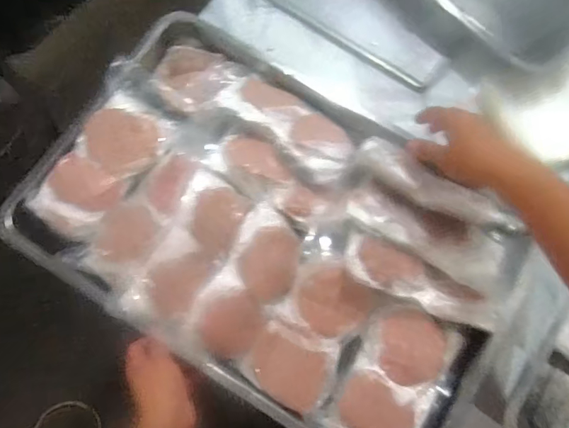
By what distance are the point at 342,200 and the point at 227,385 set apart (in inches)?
10.03

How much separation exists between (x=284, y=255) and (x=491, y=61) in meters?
0.408

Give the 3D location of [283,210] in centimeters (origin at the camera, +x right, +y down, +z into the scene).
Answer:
(-0.2, -0.3, 56.2)

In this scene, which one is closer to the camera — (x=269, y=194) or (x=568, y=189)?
(x=568, y=189)

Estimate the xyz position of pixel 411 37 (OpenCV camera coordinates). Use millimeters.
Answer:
(195, -268, 739)

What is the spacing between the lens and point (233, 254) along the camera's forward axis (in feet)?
1.701

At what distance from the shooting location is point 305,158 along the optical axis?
570 mm

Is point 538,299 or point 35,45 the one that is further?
point 35,45

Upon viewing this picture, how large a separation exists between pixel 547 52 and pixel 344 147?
371mm

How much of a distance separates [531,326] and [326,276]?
0.798ft

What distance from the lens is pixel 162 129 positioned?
1.992 feet

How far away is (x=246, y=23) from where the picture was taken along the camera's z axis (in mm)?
736

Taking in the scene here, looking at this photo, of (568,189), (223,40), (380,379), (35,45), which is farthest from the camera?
(35,45)

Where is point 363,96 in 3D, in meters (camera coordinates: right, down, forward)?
(0.119, -0.175, 0.714)

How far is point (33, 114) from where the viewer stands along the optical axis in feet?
4.654

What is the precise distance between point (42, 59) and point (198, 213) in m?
1.185

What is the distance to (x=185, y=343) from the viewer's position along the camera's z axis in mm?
492

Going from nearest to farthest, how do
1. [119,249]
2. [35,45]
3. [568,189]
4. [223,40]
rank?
1. [568,189]
2. [119,249]
3. [223,40]
4. [35,45]

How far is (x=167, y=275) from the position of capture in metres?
0.505

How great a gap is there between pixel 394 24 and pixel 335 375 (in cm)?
55.2

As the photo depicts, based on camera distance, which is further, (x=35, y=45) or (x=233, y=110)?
(x=35, y=45)

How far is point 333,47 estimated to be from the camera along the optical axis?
0.742m

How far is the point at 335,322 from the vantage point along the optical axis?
507 millimetres
